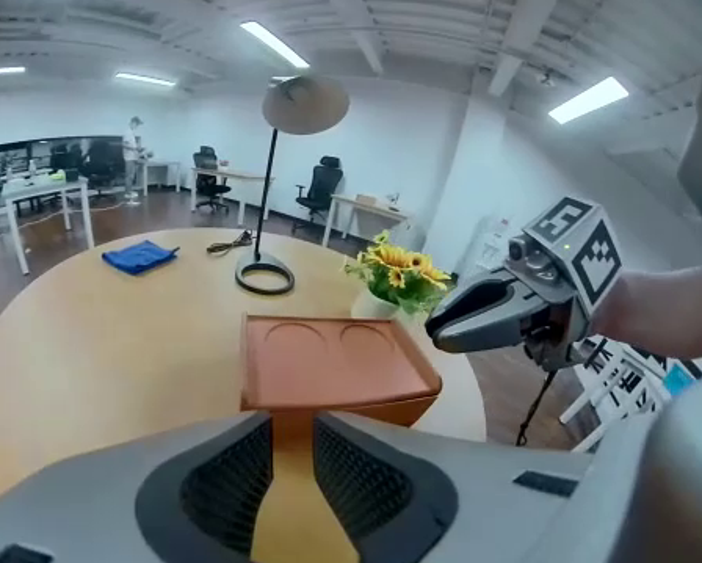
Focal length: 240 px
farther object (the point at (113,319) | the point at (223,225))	the point at (223,225)
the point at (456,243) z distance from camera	336.9 cm
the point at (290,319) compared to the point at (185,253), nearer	the point at (290,319)
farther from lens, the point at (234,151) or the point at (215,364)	the point at (234,151)
